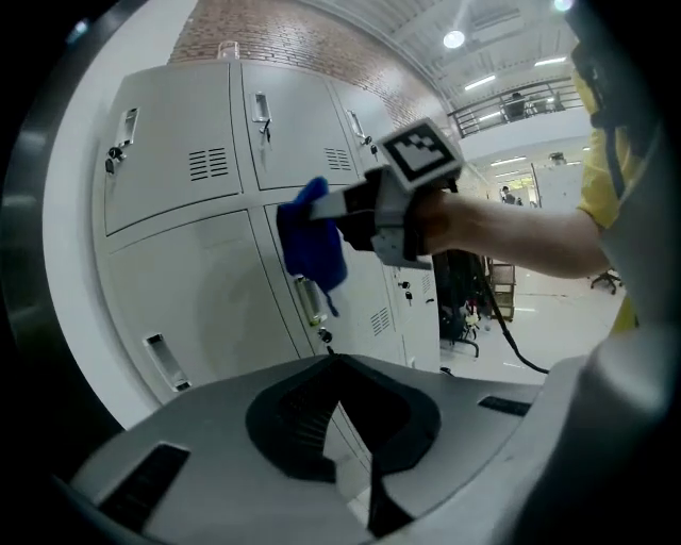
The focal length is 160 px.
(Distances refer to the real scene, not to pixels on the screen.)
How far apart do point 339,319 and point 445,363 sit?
1.415 m

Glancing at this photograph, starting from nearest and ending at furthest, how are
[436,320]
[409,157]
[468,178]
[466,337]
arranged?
[409,157]
[436,320]
[466,337]
[468,178]

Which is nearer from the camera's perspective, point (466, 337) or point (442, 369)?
point (442, 369)

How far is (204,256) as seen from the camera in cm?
21.4

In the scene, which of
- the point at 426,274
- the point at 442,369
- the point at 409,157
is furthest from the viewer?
the point at 442,369

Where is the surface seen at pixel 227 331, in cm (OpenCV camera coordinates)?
(-19.4, 10.2, 23.2)

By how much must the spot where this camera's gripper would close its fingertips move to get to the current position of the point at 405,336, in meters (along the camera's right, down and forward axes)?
(0.217, 0.170, 0.400)

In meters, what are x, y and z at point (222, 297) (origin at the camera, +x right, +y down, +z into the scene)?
(-0.196, 0.042, 0.231)

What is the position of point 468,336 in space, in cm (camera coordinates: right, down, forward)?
(122.9, 62.2, 124.0)

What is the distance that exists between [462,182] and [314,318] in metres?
3.499

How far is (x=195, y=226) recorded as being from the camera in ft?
0.667

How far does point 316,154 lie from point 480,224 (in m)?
0.355

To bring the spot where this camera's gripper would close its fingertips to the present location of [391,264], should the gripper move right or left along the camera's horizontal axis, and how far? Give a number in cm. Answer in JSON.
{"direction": "right", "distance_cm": 4.9}

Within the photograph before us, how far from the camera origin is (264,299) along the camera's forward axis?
10.63 inches

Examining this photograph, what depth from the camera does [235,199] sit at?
238mm

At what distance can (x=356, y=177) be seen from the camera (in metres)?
0.389

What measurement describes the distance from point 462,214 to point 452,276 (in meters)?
1.164

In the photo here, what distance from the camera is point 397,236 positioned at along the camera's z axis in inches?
6.36

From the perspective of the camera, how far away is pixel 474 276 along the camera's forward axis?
1.081 metres

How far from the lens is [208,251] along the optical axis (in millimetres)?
217

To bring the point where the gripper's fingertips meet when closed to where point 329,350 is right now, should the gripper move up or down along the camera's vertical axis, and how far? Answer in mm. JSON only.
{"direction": "down", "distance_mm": 124}

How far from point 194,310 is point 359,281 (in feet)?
1.120

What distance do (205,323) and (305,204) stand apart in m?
0.248

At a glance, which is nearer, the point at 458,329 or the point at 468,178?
the point at 458,329

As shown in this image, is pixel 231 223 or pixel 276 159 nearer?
pixel 231 223

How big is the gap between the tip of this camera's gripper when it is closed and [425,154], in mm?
176

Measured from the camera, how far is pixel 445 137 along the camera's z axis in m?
0.110
